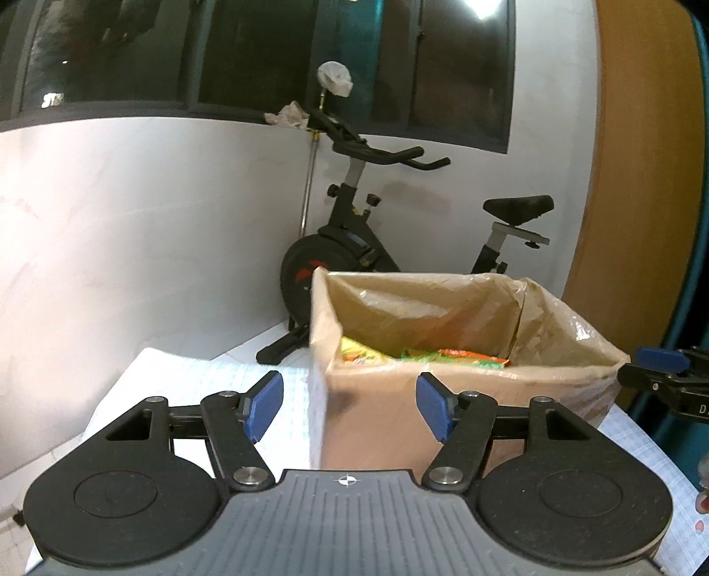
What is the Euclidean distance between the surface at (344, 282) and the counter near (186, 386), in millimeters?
336mm

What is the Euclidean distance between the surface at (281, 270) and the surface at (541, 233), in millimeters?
1119mm

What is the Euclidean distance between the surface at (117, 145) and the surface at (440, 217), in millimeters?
1234mm

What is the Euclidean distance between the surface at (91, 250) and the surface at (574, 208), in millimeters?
1642mm

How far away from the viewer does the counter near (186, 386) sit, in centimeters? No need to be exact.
47cm

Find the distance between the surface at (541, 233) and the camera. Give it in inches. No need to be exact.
44in

